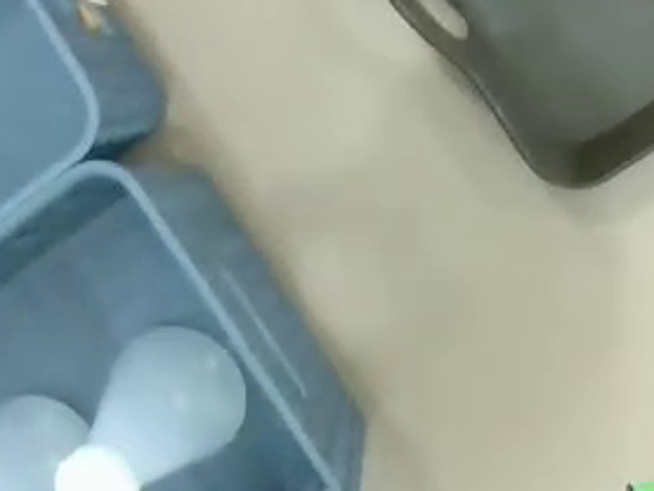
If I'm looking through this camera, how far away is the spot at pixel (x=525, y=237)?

about 0.471 meters

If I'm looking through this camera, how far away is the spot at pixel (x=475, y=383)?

about 0.491 meters

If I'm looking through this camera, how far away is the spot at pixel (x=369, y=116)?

about 0.472 meters

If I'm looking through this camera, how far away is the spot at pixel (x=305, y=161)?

about 0.482 meters

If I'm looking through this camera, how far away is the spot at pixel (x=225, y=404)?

about 0.481 meters

